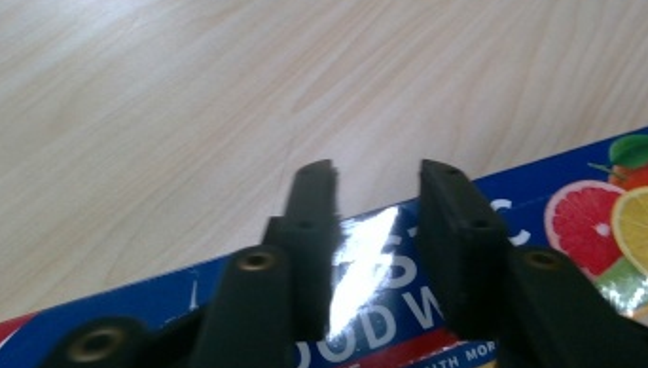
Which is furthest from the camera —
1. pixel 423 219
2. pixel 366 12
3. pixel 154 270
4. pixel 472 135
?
pixel 366 12

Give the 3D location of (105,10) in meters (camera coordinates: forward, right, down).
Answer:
(0.191, -0.102, -0.081)

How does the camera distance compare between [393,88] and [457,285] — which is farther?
[393,88]

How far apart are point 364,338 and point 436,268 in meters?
0.03

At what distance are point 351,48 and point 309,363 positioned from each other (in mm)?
146

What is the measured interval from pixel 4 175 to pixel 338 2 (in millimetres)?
163

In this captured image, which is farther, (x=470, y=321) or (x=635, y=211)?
(x=635, y=211)

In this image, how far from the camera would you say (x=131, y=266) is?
154 millimetres

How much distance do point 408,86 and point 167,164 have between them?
111mm

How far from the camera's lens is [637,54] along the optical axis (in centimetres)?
20.7

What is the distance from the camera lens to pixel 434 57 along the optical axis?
197mm

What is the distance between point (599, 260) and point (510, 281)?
0.06 meters

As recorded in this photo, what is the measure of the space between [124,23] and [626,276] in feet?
0.71

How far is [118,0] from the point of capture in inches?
7.62

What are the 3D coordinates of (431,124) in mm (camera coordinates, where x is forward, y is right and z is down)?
(183, 48, -27)

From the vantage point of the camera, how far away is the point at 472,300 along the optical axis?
75 millimetres

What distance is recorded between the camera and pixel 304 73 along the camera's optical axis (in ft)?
0.62

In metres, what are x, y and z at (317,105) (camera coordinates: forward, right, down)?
(0.183, -0.003, -0.035)

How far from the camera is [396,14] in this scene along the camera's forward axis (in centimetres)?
20.4

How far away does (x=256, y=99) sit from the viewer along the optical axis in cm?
18.1

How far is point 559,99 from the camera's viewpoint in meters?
0.19

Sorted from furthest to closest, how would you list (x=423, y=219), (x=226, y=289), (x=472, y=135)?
(x=472, y=135) → (x=423, y=219) → (x=226, y=289)

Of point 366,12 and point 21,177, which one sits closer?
point 21,177
